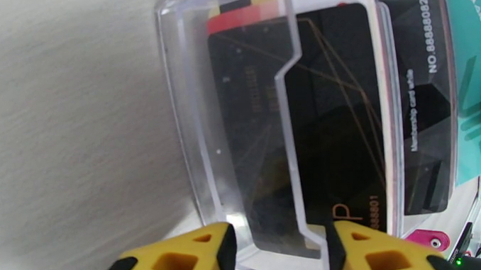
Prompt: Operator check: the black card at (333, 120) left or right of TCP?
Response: right

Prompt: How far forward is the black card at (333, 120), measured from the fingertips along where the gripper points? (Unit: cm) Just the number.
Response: 1.1

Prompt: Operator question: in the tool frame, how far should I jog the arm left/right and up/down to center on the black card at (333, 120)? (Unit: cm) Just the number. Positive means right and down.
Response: [1.5, -4.2]

